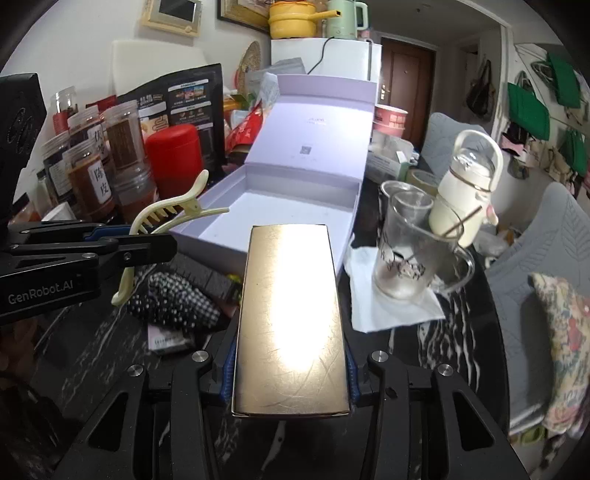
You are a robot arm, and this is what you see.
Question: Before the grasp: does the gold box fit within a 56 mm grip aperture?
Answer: Yes

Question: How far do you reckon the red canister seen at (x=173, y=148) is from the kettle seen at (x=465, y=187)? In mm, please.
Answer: 459

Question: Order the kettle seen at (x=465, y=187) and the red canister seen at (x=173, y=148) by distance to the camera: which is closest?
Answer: kettle

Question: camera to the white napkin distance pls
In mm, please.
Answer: 236

